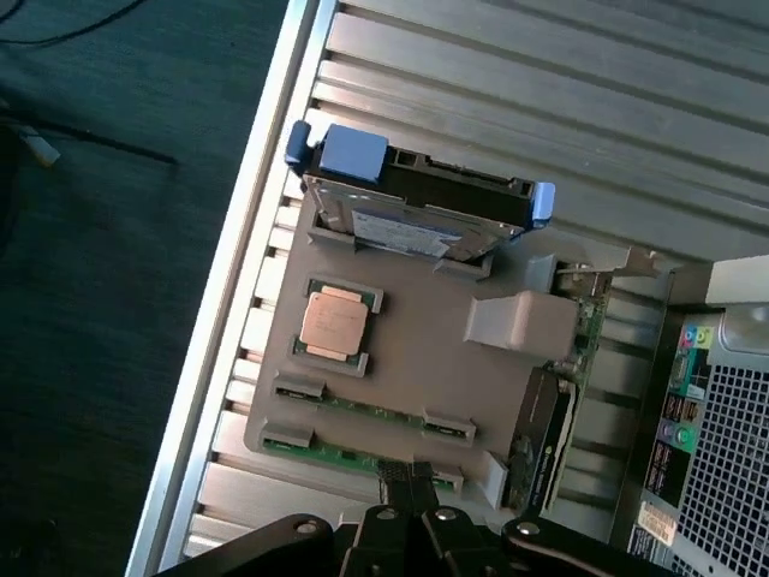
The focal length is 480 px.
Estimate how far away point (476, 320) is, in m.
0.342
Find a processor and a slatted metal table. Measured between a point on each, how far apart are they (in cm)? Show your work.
Processor: pixel (334, 322), depth: about 33.8 cm
Slatted metal table: pixel (541, 83), depth: about 37.4 cm
Difference in the image plane: about 24.7 cm
Depth difference = 37.4 - 33.8 = 3.6 cm
Distance = sqrt(difference in the image plane^2 + depth difference^2) = sqrt(24.7^2 + 3.6^2) = 25.0 cm
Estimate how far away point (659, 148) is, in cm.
37.4
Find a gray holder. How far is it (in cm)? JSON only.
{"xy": [422, 361], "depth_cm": 35.2}
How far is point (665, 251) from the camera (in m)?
0.369
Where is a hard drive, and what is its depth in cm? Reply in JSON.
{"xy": [422, 206], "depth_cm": 20.8}
